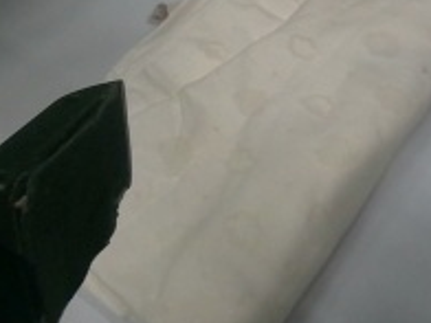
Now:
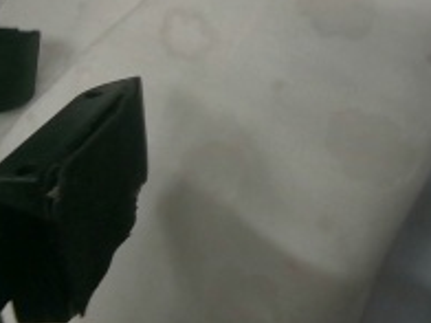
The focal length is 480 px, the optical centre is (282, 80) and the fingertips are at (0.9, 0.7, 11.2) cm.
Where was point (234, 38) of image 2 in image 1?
[328, 51]
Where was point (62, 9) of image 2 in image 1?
[225, 28]
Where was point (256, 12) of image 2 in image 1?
[340, 41]
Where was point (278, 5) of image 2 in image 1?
[352, 39]
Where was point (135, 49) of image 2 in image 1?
[273, 51]
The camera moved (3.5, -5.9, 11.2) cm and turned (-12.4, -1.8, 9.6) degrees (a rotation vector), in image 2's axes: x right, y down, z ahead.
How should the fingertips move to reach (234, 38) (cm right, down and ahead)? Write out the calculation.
Same point in image 1: (328, 51)
Lens distortion: small
Corrected for the turn = (328, 51) rotated by (12.4, 1.8, -9.6) degrees = (331, -65)
Parallax in y = -65 − 38 = -103 px
Pixels from centre = -65 − 80 = -145 px
Depth = (focal length × move down − pixels from centre × move ahead) / parallax = (480 × (-5.9) − (-145) × 11.2) / (-103) = (-2832 − (-1624)) / (-103) = -1208 / (-103) = 11.7 cm
Right of the camera = (x − centre x) × depth / focal length = (234 − 282) × 11.7 / 480 = -1.2 cm
Down from the camera = (y − centre y) × depth / focal length = (38 − 80) × 11.7 / 480 = -1.0 cm
Offset = (right, down, depth) − fingertips = (-1.2, -1.0, 11.7) − (0.9, 0.7, 11.2) = (-2.1, -1.7, 0.5) cm
Between the fingers? maybe
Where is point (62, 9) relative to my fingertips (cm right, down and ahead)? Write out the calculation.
Same point in image 1: (225, 28)
Lens distortion: small
Corrected for the turn = (225, 28) rotated by (12.4, 1.8, -9.6) degrees = (221, -71)
Parallax in x = 221 − 62 = 159 px
Pixels from centre = 221 − 282 = -61 px
Depth = (focal length × move right − pixels from centre × move ahead) / parallax = (480 × 3.5 − (-61) × 11.2) / 159 = (1680 − (-683.2)) / 159 = 2363.2 / 159 = 14.9 cm
Right of the camera = (x − centre x) × depth / focal length = (62 − 282) × 14.9 / 480 = -6.8 cm
Down from the camera = (y − centre y) × depth / focal length = (9 − 80) × 14.9 / 480 = -2.2 cm
Offset = (right, down, depth) − fingertips = (-6.8, -2.2, 14.9) − (0.9, 0.7, 11.2) = (-7.7, -2.9, 3.7) cm
Between the fingers? no
